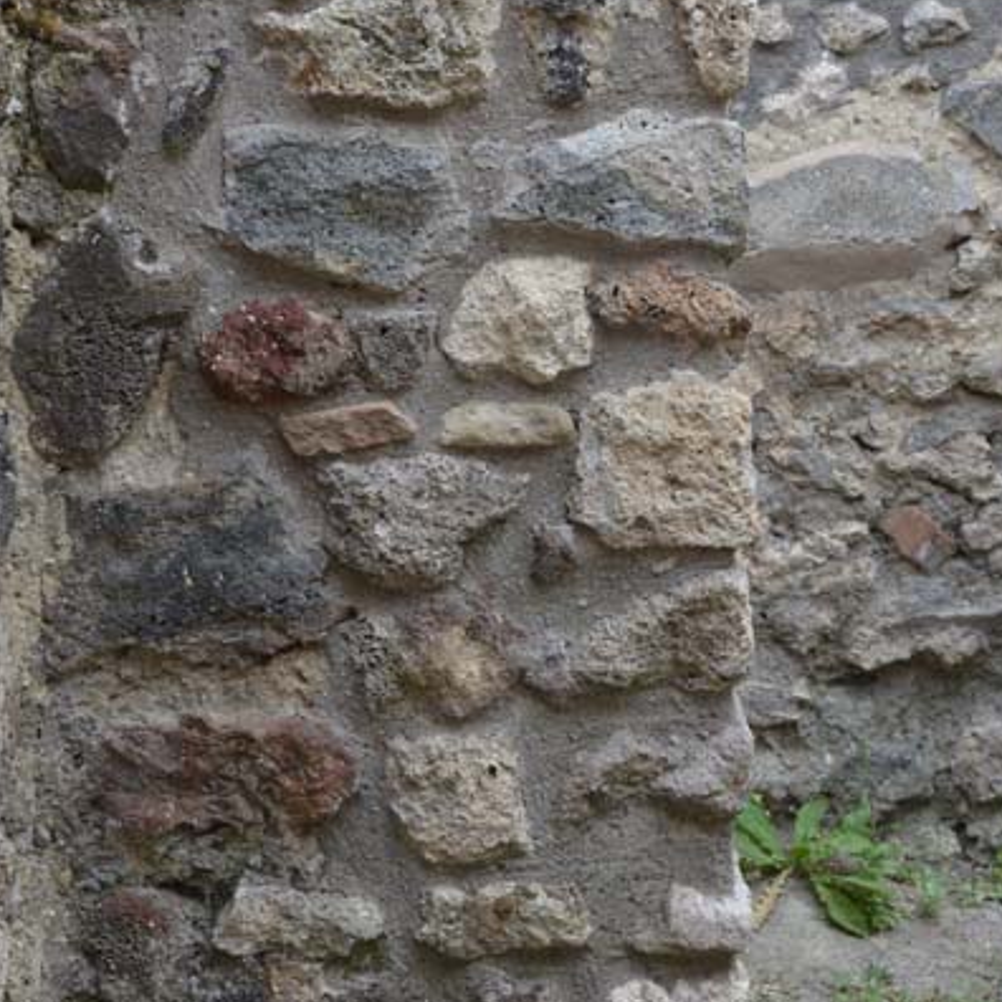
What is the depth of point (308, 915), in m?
1.50
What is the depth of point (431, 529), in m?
1.47
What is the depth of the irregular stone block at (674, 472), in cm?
156.8
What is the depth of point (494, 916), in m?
1.50
